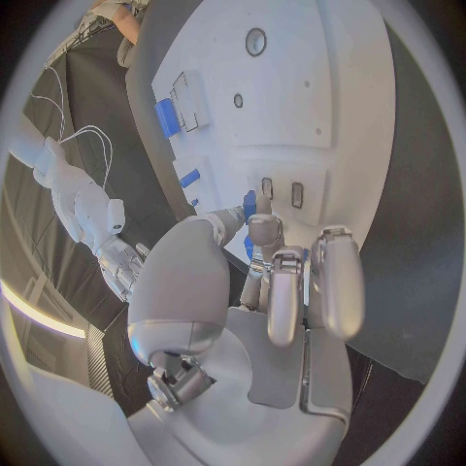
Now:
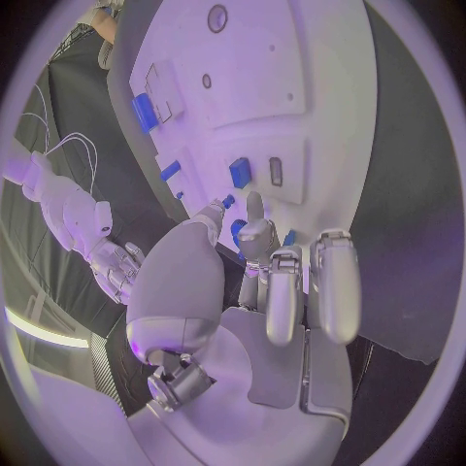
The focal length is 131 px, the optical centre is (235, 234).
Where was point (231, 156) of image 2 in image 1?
[254, 175]
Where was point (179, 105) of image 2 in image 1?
[205, 117]
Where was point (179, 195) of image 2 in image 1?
[194, 202]
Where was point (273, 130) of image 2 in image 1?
[298, 157]
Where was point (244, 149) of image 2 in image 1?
[268, 170]
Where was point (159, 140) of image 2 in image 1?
[179, 146]
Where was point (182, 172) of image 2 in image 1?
[200, 181]
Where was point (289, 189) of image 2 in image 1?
[308, 212]
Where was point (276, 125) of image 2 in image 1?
[301, 153]
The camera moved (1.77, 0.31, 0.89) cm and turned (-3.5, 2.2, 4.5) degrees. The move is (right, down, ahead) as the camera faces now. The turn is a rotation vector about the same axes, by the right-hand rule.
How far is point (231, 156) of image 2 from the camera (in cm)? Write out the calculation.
In image 1: (254, 175)
Lens distortion: too large to triangulate
Depth ≈ 14.1 cm
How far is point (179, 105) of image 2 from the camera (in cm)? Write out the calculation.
In image 1: (205, 117)
Lens distortion: too large to triangulate
Depth ≈ 13.4 cm
